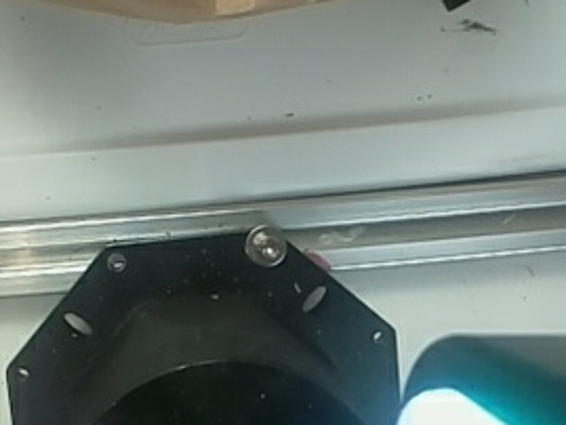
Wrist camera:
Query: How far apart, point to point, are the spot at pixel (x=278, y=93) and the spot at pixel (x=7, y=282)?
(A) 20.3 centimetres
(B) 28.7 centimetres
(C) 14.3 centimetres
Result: (C)
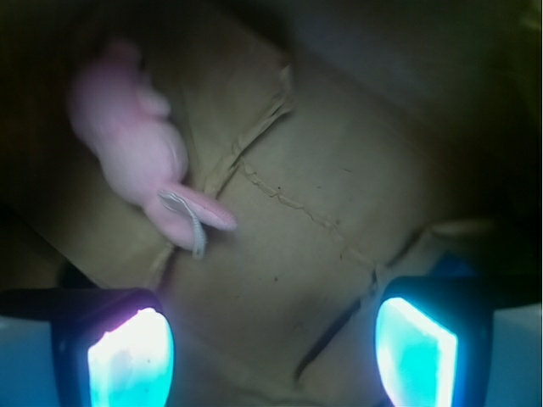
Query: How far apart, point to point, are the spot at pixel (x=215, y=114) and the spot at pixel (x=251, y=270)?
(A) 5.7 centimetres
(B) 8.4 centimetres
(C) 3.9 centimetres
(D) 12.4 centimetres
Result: (B)
